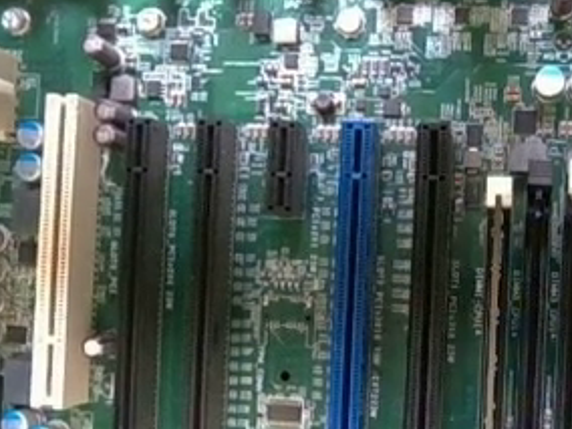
Q: checking depth order, the spot at pixel 89,270 or the spot at pixel 504,188 nearer the camera?
A: The spot at pixel 504,188
Q: I'm wondering how far the spot at pixel 89,270 is from the spot at pixel 403,109. Use inches.
A: 3.9 in
Q: Tell me how far it is between the spot at pixel 504,188 and the spot at pixel 244,224. Use inches.
A: 3.0 in
Q: I want to know how far the spot at pixel 244,224 is from the camera. Use inches.
A: 9.0 in
Q: What's the camera depth reading for the spot at pixel 139,67, in inches?
A: 9.6 in
